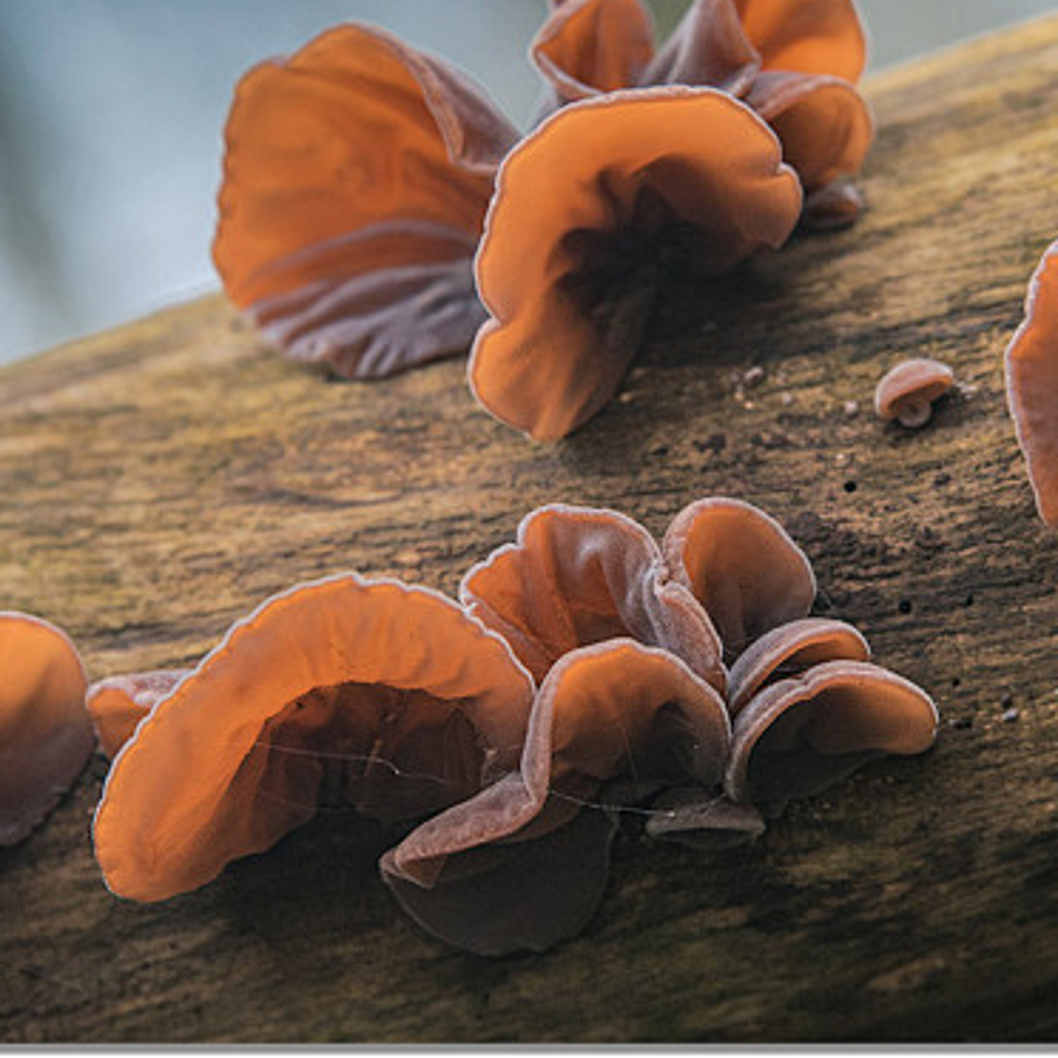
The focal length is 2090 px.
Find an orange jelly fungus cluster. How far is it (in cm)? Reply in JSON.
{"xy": [504, 720], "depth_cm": 25.5}
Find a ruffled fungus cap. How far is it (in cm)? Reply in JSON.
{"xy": [311, 729], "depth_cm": 26.0}
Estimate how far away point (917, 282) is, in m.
0.322
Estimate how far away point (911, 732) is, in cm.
25.7
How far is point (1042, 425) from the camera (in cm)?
27.1
